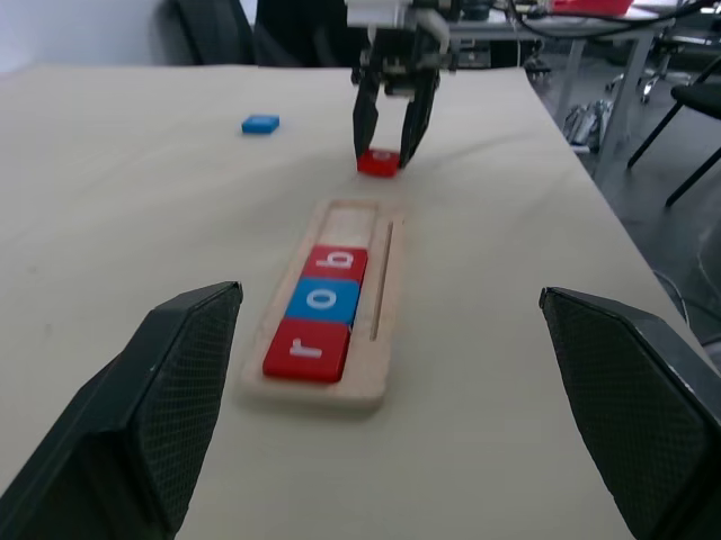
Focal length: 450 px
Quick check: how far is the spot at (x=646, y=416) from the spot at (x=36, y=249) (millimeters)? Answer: About 316 mm, straight-line.
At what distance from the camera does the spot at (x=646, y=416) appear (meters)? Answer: Looks like 0.066 m.
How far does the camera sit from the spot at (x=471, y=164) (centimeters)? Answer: Looks like 35.8 cm.
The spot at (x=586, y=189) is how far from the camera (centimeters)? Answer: Looks like 32.4 cm.
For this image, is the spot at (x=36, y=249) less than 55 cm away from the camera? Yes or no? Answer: Yes
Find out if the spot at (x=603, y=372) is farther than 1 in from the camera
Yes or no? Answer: Yes
